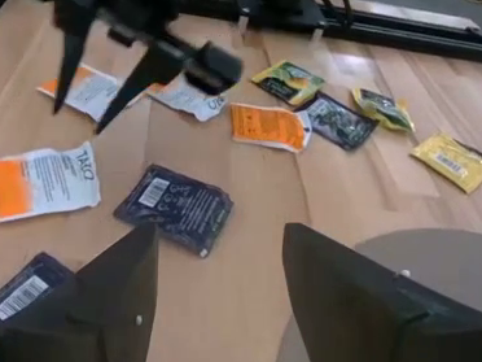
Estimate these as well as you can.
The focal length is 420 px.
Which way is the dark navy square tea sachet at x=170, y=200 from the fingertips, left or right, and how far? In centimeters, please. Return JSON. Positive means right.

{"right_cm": -2.2}

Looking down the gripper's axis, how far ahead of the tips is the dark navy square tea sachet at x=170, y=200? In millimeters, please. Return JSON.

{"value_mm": 196}

